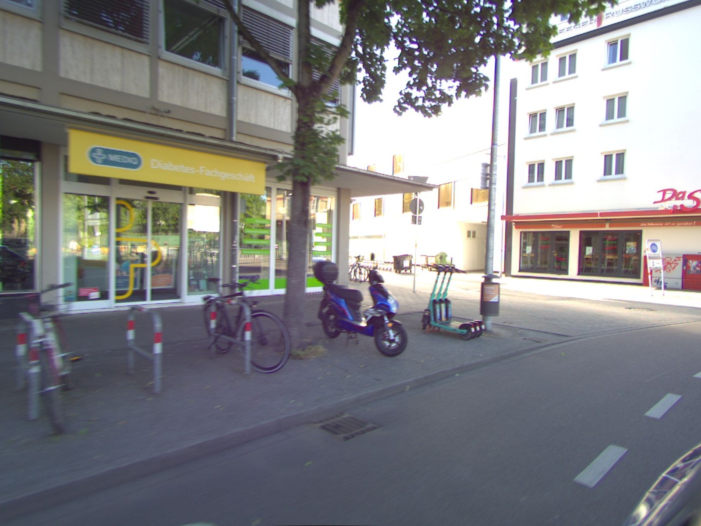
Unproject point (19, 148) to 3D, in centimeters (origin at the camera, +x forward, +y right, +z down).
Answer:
(693, -552, -183)

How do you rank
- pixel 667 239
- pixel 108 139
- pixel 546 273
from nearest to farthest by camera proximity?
pixel 108 139
pixel 667 239
pixel 546 273

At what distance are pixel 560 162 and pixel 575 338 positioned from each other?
2058 centimetres

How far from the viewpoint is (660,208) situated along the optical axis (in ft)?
67.4

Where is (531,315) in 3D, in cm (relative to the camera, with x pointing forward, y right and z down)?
(1004, 405, 113)

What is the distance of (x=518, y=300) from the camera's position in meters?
13.3

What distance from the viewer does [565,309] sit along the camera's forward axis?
441 inches

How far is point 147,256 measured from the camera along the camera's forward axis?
29.0ft

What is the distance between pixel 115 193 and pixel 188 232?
1635mm

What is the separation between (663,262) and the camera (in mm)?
21590

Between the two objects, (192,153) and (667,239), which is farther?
(667,239)

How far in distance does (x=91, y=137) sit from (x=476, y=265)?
103 feet

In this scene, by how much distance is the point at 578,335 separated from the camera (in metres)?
7.96

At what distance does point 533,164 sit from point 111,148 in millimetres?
25009

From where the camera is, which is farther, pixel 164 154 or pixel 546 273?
pixel 546 273

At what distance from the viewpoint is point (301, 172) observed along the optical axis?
5.33 m

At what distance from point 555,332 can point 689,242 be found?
699 inches

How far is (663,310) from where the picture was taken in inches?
457

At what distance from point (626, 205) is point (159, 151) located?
23.2m

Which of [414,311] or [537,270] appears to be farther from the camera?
[537,270]

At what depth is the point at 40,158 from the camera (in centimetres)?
732

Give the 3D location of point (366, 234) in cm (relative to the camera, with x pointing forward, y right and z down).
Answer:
(4687, 167, -291)

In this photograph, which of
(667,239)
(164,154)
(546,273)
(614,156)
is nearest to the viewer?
(164,154)
